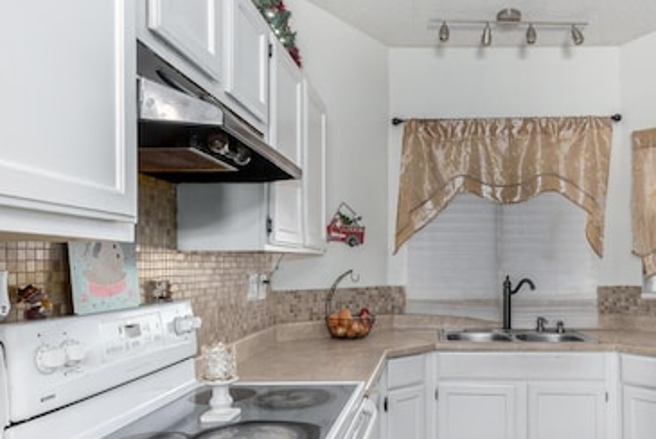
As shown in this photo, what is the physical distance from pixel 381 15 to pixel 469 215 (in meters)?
1.28

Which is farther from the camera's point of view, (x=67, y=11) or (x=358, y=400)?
(x=358, y=400)

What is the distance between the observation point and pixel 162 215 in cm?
191

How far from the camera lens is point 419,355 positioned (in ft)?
9.00

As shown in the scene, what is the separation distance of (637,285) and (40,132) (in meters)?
3.26

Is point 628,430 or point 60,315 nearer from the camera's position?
point 60,315

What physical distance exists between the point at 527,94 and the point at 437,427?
211 cm

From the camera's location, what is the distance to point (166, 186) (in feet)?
6.41

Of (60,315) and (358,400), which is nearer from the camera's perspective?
(60,315)

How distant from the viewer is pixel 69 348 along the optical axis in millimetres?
1246

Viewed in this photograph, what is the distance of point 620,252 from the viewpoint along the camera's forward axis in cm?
319

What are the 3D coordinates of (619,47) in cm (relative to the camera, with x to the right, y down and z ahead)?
(182, -107, 333)

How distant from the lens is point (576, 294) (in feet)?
10.7

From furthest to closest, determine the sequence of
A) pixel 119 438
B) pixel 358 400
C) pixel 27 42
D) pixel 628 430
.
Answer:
pixel 628 430 → pixel 358 400 → pixel 119 438 → pixel 27 42

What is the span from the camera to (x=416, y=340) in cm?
290

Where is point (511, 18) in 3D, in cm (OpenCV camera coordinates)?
(104, -113, 311)

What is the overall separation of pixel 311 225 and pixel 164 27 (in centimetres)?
145

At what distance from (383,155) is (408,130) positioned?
222 mm

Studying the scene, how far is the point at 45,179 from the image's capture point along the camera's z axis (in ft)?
2.66

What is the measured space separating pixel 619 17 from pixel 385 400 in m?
2.47

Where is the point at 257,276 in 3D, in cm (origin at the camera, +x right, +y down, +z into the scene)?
(-32, 28, 275)

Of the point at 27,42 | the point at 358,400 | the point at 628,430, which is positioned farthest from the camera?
the point at 628,430

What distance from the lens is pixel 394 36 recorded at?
11.4 ft
